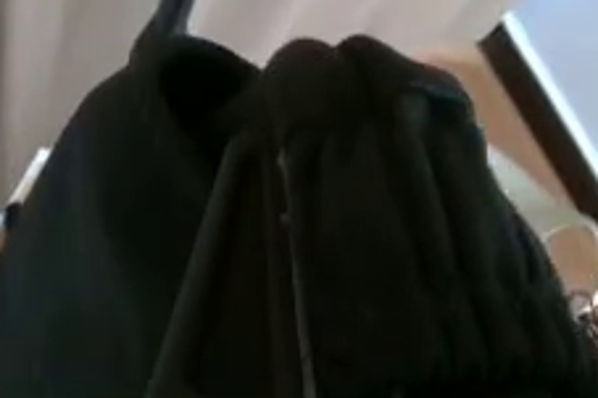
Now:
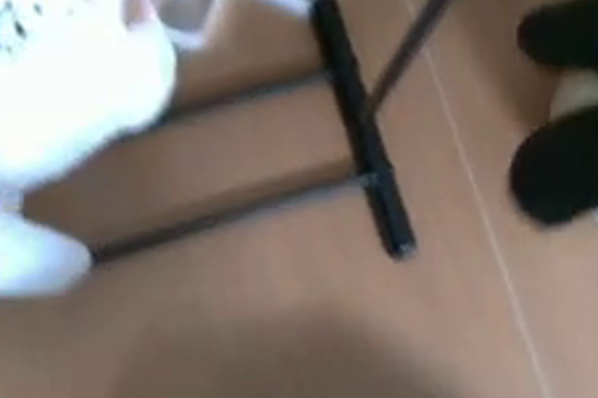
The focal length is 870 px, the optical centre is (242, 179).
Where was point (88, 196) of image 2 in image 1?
out of view
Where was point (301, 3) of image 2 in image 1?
out of view
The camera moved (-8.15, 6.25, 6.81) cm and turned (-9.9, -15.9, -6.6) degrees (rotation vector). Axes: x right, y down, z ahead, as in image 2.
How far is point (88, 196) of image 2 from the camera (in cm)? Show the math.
Same point in image 1: out of view, so can't triangulate
Depth ≈ 119.7 cm
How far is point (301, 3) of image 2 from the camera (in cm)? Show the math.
Same point in image 1: out of view, so can't triangulate
Depth ≈ 126.8 cm
